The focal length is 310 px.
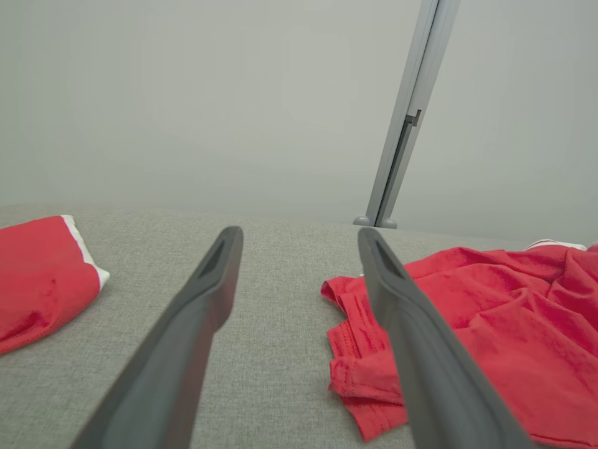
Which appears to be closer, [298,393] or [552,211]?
[298,393]

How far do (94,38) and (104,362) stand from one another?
62.2 centimetres

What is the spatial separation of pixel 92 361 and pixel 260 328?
0.377 ft

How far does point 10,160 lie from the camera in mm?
679

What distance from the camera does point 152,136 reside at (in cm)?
65.5

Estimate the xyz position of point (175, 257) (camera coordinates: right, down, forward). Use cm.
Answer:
(-12.6, 3.4, 31.6)

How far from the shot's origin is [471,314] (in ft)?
0.877

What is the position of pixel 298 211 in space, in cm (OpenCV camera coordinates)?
(-0.2, -3.3, 74.4)

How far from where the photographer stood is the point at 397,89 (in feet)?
2.007

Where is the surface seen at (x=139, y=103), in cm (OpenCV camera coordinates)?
(-32.5, -24.8, 62.0)

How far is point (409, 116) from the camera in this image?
2.125 feet

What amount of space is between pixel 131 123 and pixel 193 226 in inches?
15.62

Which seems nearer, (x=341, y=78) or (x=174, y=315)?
(x=174, y=315)

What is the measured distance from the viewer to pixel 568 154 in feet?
2.220

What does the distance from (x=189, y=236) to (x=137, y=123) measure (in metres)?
0.416

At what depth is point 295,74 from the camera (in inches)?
23.46

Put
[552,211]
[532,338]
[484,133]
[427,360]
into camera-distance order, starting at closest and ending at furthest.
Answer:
[427,360]
[532,338]
[484,133]
[552,211]

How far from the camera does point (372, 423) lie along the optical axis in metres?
0.182

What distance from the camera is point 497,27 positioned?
556 mm

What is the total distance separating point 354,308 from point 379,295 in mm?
177

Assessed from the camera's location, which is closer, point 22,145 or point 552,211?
point 22,145

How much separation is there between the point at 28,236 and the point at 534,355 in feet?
1.586

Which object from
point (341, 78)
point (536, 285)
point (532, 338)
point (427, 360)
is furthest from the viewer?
point (341, 78)
